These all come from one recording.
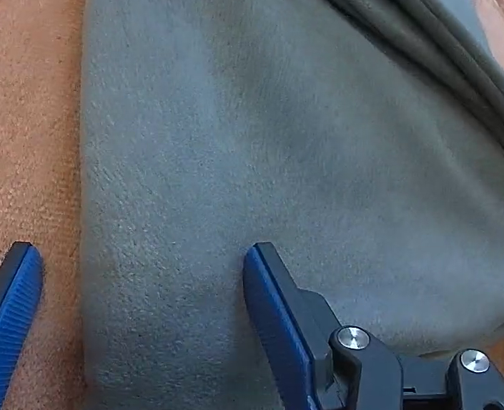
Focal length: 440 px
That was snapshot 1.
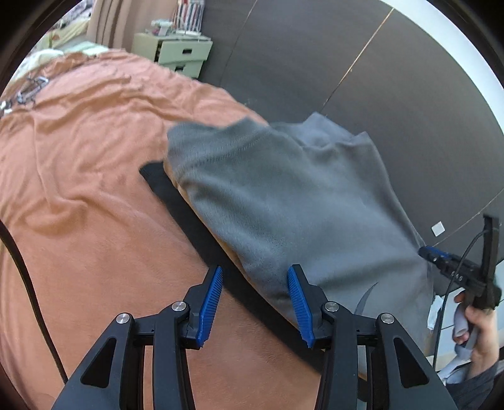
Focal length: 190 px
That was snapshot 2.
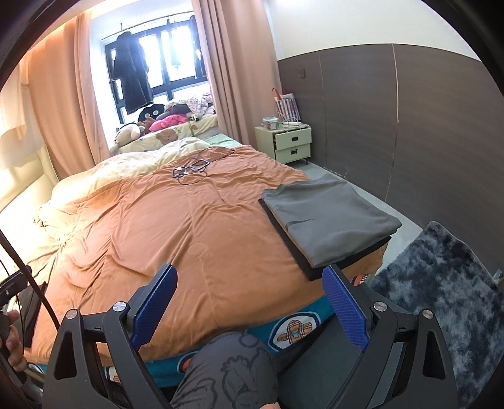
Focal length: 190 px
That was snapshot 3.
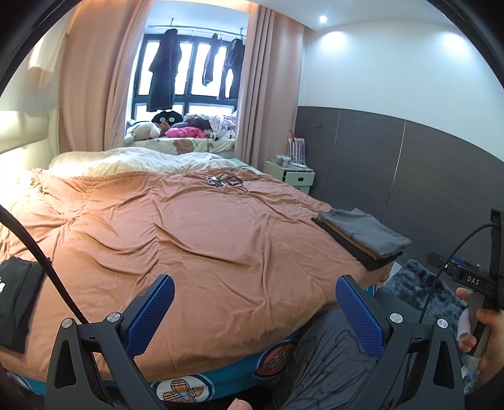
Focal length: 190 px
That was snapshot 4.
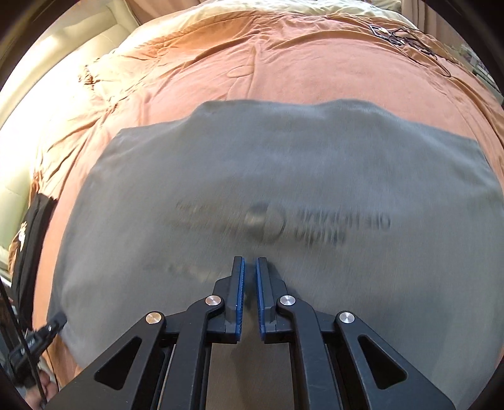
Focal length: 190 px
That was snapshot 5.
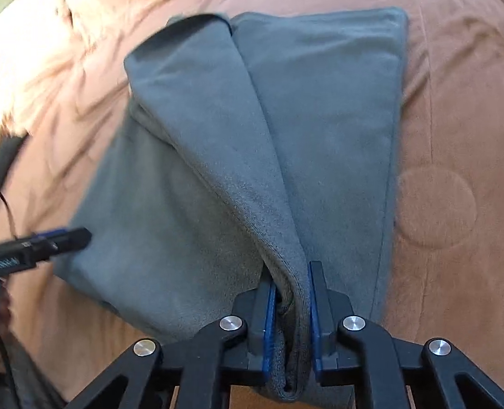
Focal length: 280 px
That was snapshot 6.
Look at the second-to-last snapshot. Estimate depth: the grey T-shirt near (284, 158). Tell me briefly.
15.2 centimetres, roughly.
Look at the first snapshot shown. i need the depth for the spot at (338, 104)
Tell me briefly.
About 15.4 centimetres.
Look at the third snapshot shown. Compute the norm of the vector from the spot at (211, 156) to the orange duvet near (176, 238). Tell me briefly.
Somewhere around 59.1 centimetres.
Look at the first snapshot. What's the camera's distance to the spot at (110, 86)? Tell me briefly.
I'd say 11.3 centimetres.
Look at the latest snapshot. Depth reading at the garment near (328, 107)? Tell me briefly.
Depth: 20.9 centimetres.
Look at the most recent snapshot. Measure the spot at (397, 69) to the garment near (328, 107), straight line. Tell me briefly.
It's about 7.4 centimetres.
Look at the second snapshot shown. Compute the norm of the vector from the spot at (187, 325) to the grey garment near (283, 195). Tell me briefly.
Straight line: 11.6 centimetres.
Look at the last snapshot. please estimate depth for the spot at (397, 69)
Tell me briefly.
20.3 centimetres, roughly.
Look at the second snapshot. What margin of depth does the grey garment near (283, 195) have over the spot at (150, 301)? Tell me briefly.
3.8 centimetres.
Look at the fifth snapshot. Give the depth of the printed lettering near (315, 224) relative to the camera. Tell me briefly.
12.3 centimetres, roughly.
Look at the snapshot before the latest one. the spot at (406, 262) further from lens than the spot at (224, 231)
No
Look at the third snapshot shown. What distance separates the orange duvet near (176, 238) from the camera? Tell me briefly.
Depth: 52.8 centimetres.
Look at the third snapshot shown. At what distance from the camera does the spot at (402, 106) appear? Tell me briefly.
The camera is 100.1 centimetres from the spot at (402, 106).
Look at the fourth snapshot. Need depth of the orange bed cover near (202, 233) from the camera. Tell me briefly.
Somewhere near 62.4 centimetres.
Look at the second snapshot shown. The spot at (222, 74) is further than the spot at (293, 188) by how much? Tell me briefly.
Approximately 86.0 centimetres.
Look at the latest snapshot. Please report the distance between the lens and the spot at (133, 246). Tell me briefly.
It's 20.9 centimetres away.
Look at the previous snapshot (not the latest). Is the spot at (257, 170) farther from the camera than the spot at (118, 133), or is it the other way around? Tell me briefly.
It would be the spot at (118, 133).
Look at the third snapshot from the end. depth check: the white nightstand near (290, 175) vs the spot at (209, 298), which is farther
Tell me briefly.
My answer is the white nightstand near (290, 175).
